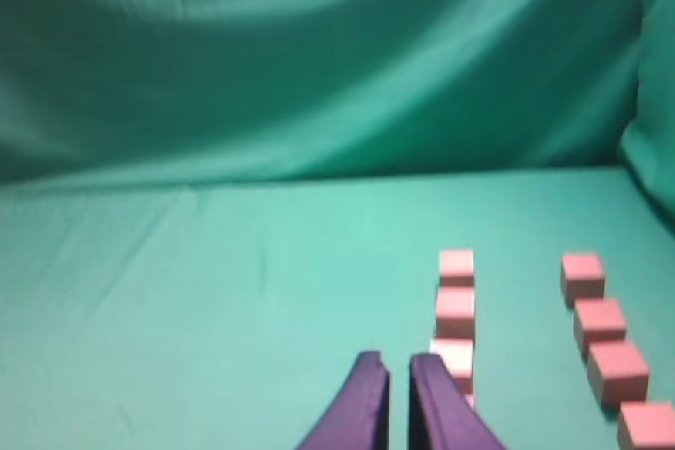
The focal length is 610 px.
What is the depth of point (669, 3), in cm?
54.3
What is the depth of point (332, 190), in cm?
67.4
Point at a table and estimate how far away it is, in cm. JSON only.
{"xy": [187, 310], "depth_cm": 51.0}
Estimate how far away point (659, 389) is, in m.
0.40
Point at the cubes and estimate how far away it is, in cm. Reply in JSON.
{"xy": [600, 322], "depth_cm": 41.7}
